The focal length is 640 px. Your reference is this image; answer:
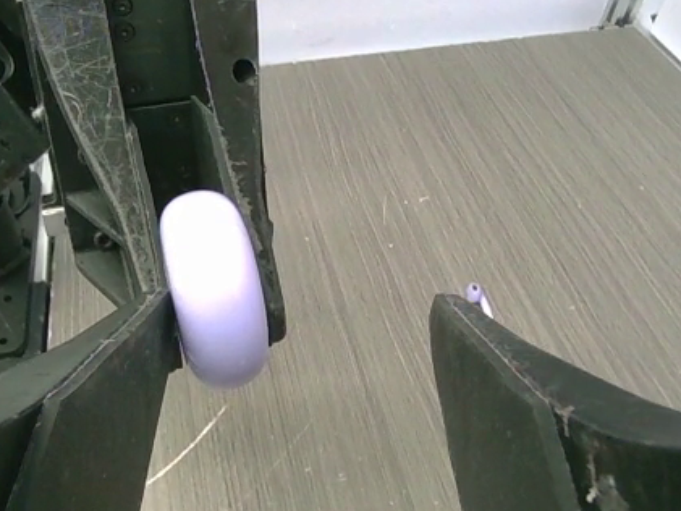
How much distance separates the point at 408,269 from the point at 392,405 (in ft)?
0.413

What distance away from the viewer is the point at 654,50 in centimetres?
77.5

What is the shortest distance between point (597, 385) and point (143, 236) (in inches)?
4.65

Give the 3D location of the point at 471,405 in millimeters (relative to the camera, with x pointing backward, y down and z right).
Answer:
(-117, 27, 24)

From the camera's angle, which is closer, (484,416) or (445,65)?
(484,416)

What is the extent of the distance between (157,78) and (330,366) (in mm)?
311

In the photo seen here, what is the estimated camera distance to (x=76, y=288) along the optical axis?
510mm

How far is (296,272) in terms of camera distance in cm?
53.1

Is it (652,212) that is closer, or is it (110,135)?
(110,135)

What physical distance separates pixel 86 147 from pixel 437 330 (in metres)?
0.106

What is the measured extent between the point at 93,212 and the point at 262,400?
0.931 ft

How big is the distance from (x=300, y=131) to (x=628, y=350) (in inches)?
14.22

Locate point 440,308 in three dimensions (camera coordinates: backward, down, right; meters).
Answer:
(-0.144, 0.012, 0.022)

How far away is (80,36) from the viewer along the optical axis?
0.175m

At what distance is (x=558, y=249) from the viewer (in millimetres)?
561

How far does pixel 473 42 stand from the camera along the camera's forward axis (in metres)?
0.772

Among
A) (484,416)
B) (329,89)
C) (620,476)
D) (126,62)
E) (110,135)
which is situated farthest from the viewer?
(329,89)

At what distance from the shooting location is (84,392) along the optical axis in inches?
3.66

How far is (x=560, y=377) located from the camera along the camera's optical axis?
0.095m

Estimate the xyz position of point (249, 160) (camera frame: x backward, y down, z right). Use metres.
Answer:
(-0.183, -0.028, -0.026)

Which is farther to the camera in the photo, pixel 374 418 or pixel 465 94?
pixel 465 94

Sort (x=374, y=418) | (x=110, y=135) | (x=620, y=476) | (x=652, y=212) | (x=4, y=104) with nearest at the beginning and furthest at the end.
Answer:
(x=620, y=476), (x=110, y=135), (x=4, y=104), (x=374, y=418), (x=652, y=212)

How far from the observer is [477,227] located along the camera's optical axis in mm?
573
